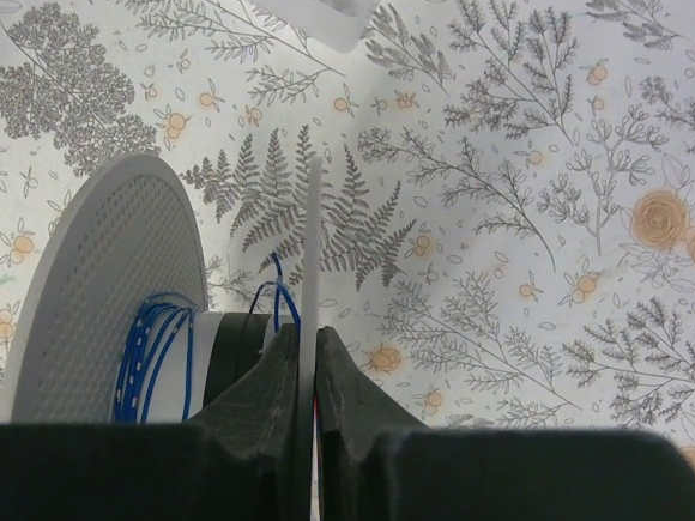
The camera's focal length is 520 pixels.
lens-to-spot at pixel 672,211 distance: 36.8 centimetres
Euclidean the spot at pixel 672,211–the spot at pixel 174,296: 33.8 centimetres
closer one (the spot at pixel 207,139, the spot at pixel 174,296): the spot at pixel 174,296
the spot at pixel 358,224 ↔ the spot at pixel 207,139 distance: 11.5 centimetres
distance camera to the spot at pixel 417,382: 36.2 centimetres
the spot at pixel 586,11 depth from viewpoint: 35.5 centimetres
